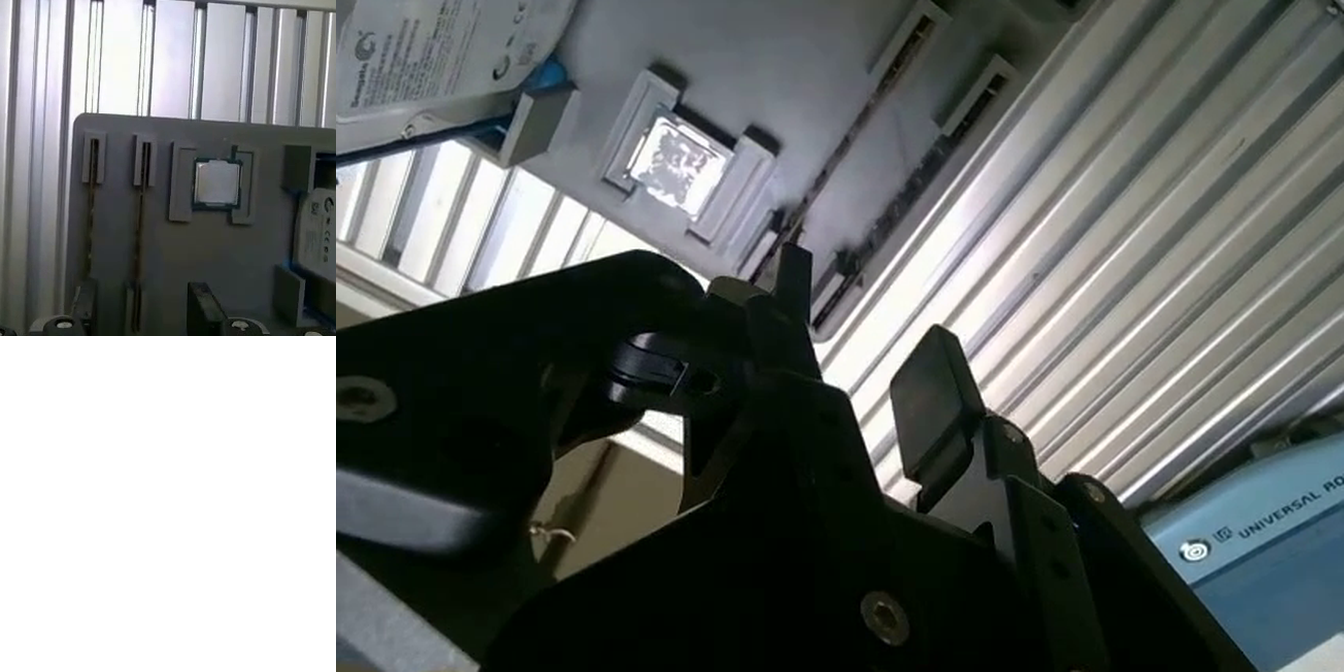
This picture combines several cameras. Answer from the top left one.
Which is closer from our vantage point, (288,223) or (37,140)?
(37,140)

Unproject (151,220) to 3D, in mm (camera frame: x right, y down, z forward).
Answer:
(-12, 39, 304)

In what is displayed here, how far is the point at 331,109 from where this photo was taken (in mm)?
335

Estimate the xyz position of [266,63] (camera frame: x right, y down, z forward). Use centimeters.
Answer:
(7.4, -8.0, 32.3)

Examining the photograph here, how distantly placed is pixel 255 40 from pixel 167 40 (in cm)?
6.8

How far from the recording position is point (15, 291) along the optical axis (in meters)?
0.297

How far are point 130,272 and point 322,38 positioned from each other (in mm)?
232

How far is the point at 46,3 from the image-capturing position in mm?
292

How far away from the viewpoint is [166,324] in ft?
1.022

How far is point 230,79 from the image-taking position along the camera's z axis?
319 mm

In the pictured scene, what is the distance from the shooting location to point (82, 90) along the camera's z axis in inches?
11.77

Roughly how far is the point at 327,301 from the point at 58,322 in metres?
0.218

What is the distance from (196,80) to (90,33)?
0.286ft

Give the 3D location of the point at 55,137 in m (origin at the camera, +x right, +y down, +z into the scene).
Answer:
(-0.084, -0.023, 0.297)

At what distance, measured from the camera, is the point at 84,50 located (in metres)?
0.298

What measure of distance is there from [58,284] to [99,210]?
6.6cm

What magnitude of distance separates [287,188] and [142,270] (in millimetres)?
125

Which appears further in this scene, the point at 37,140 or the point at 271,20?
the point at 271,20

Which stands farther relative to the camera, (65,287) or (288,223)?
(288,223)

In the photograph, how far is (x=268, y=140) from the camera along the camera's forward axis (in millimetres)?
318

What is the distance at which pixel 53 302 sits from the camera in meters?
0.302
